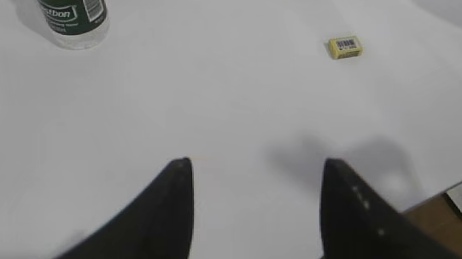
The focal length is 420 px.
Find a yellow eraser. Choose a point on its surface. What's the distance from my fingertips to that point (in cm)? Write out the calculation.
Where the fingertips would meet: pixel (255, 186), depth ≈ 12.0 cm
Yellow eraser: pixel (347, 47), depth ≈ 44.6 cm
Forward = object depth - fingertip depth = 44.6 - 12.0 = 32.6 cm
Right of the fingertips ≈ 10.3 cm
Down from the fingertips ≈ -6.3 cm
Distance = sqrt(forward^2 + right^2 + down^2) = sqrt(32.6^2 + 10.3^2 + (-6.3)^2) = 34.8 cm
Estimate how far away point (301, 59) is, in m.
0.445
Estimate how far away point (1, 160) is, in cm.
35.1
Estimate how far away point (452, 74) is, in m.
0.450
